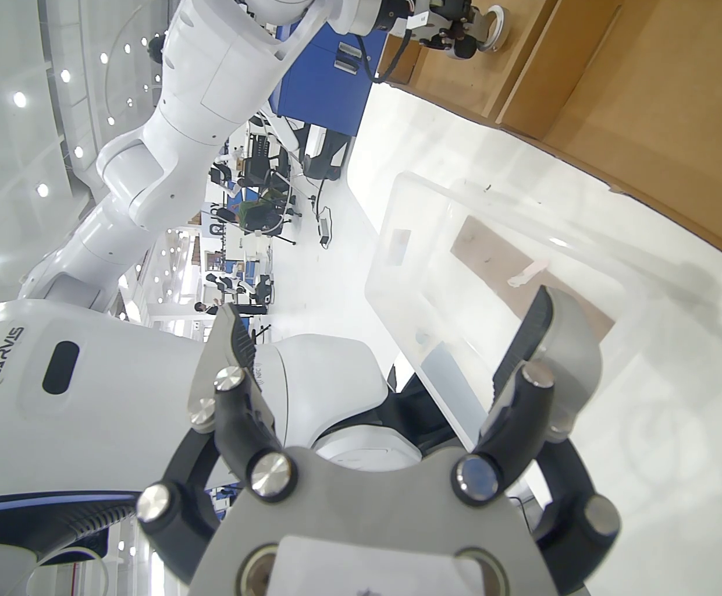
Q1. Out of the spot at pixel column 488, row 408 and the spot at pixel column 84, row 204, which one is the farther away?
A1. the spot at pixel column 84, row 204

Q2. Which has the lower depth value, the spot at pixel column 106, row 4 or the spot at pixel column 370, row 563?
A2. the spot at pixel column 370, row 563

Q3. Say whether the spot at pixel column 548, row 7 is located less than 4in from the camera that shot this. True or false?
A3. false

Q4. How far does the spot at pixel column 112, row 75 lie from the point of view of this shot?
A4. 150.6in

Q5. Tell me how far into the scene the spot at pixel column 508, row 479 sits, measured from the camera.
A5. 2.4in

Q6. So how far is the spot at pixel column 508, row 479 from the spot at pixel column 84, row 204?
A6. 232.1in

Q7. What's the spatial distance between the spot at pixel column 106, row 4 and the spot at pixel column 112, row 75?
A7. 36.4in

